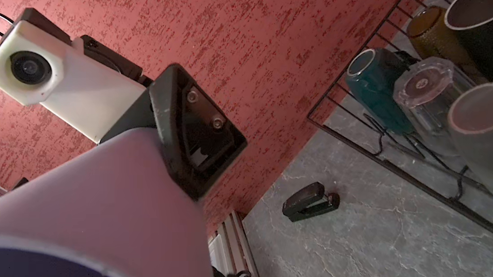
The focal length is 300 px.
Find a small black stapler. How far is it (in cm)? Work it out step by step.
Pixel: (311, 201)
Edges: (282, 209), (336, 192)
Size in the image = √((336 - 282)² + (209 - 192)²) = 57 px
Actual size ≈ 10.2 cm
Depth = focal length × actual size / size in the image = 300 × 10.2 / 57 = 53.7 cm
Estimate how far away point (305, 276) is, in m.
0.488
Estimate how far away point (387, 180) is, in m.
0.464
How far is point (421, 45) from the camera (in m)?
0.430
